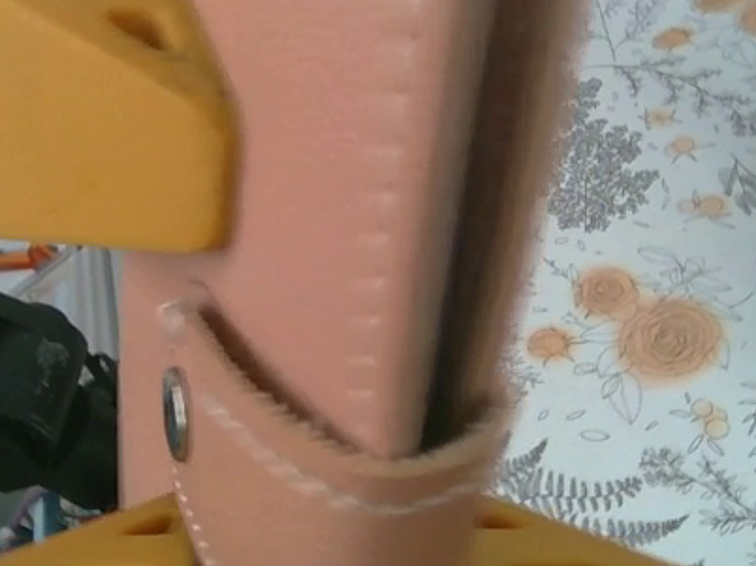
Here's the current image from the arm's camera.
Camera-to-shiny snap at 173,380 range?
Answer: approx. 7 centimeters
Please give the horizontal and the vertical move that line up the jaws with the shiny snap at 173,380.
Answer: left 1 centimeter, then up 3 centimeters
